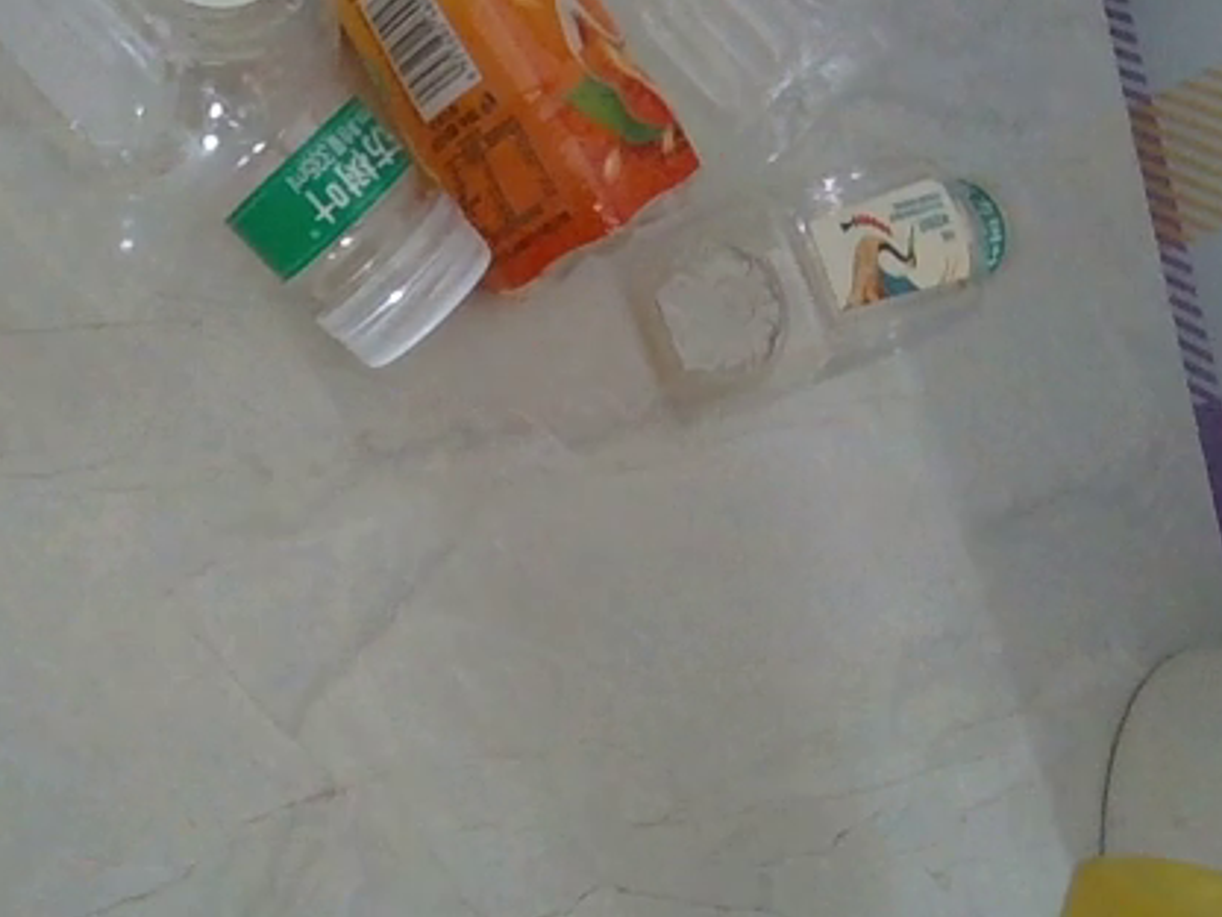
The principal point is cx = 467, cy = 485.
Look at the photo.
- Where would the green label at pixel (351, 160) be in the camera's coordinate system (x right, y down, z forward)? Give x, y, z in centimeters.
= (-2.4, -6.8, 24.0)
